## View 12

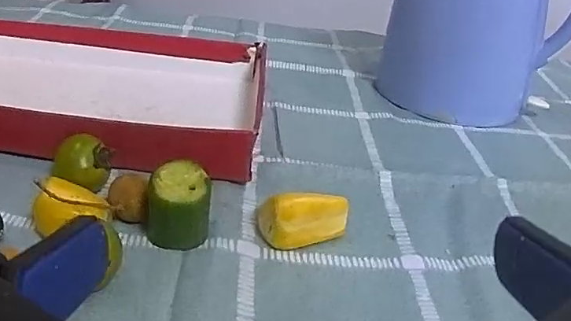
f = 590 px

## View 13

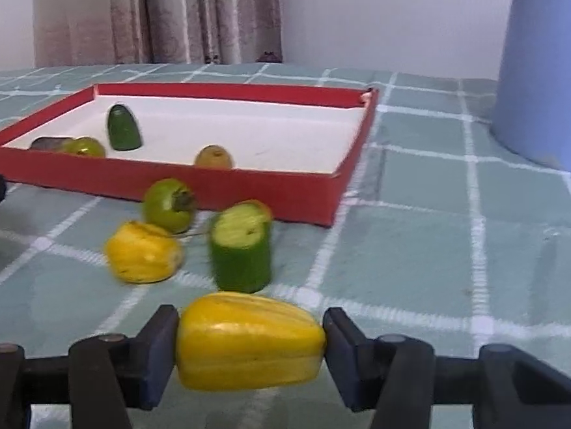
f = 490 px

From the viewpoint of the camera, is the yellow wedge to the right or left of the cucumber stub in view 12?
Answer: Right.
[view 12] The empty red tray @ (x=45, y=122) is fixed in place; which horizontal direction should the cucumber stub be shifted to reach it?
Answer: Left.
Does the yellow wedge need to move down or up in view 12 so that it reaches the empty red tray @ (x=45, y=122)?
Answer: Up.
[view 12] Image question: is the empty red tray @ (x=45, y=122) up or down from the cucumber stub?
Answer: Up.
